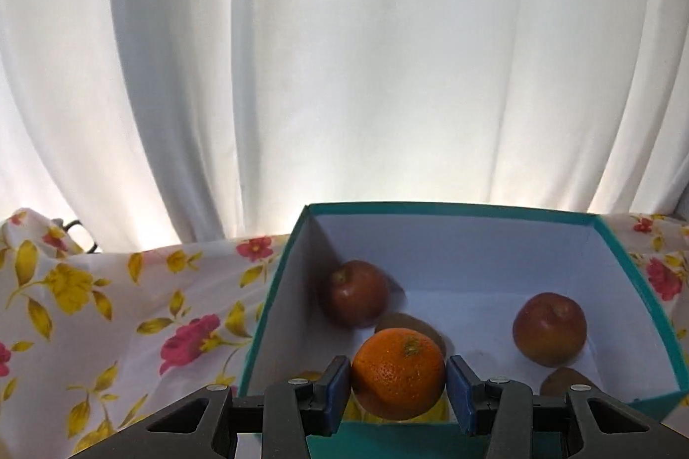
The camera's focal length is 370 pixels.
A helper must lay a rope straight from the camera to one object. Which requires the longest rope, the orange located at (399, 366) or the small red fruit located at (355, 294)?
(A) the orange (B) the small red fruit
(B)
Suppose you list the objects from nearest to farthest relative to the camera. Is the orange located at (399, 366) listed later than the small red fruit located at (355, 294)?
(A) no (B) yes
(A)
